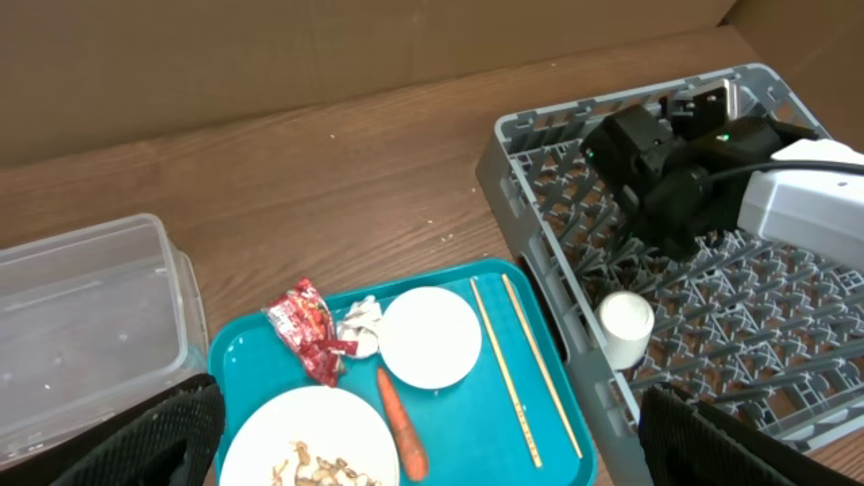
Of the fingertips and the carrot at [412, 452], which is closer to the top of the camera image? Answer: the fingertips
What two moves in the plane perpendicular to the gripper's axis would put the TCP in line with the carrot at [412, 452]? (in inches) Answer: 1 left, then 14 down
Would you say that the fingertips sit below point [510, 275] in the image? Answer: yes
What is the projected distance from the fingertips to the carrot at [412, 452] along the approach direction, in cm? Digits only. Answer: 26
